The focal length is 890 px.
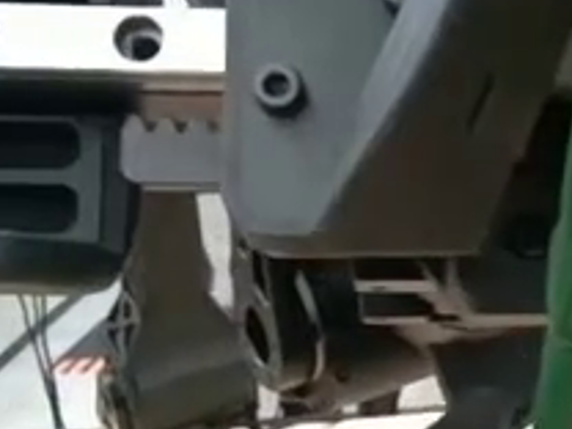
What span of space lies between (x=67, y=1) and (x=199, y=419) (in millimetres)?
435

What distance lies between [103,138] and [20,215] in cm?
1.5

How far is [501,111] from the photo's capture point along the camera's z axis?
0.283 feet

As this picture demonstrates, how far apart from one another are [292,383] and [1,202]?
5.36 inches

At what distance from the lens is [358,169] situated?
0.095 m

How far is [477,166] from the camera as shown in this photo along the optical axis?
0.093 meters

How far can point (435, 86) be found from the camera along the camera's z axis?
8.5 centimetres

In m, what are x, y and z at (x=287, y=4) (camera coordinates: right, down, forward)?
(0.001, -0.025, 0.111)

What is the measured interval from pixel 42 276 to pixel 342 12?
0.051 metres

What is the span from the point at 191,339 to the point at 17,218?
1.286 feet

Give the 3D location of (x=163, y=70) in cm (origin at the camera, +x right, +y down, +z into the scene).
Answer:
(-1.5, -1.8, 12.4)

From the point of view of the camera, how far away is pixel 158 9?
0.423 feet

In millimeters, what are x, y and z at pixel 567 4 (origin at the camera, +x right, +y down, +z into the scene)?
(24, -18, 75)

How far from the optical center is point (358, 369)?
0.250 m

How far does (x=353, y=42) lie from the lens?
0.109 meters

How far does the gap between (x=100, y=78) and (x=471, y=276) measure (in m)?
0.057

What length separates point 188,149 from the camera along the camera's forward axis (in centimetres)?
13.1

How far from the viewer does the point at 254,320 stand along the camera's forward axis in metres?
0.268
